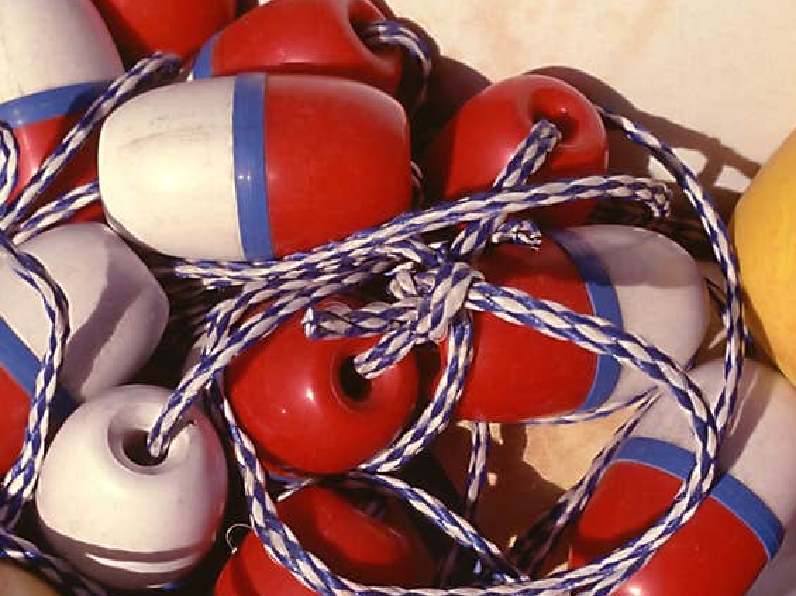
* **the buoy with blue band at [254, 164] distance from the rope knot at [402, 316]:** 8.4 cm.
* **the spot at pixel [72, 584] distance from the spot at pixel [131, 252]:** 14.1 cm.
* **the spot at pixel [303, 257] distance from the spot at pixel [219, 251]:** 3.7 cm.
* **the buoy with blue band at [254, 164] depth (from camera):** 70.9 cm.
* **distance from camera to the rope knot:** 71.2 cm.
